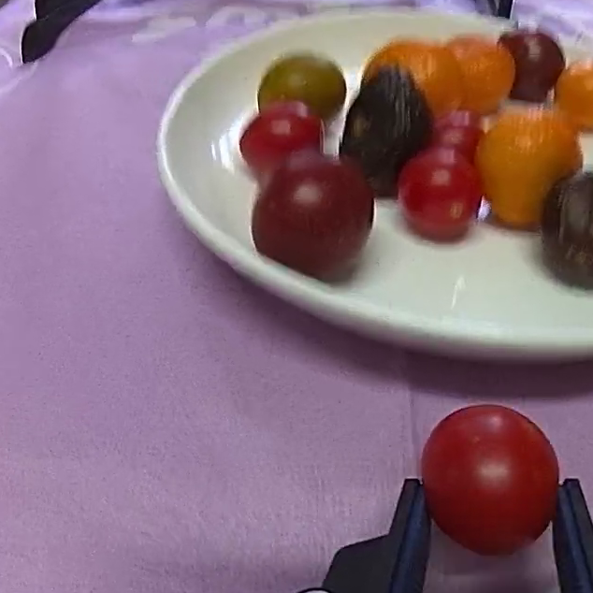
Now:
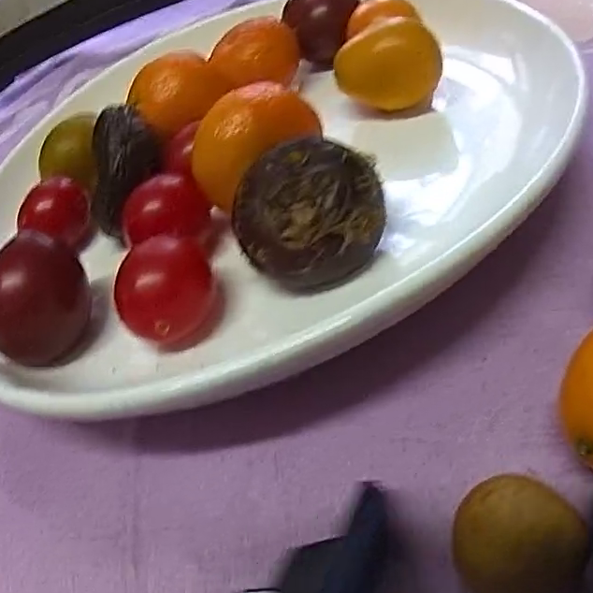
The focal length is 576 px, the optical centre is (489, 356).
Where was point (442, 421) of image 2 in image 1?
out of view
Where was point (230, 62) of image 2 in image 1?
[467, 67]
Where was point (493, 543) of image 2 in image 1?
out of view
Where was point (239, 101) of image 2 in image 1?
[534, 119]
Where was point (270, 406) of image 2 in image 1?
[537, 375]
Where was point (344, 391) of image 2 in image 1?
out of view
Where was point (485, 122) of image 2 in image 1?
out of view
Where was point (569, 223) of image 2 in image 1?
out of view
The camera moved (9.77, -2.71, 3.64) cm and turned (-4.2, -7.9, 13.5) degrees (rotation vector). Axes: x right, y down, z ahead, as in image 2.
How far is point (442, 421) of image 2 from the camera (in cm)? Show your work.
In image 1: out of view, so can't triangulate
Estimated depth ≈ 14.0 cm
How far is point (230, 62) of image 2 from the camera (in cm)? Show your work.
In image 1: (467, 67)
Lens distortion: too large to triangulate
Estimated depth ≈ 20.4 cm
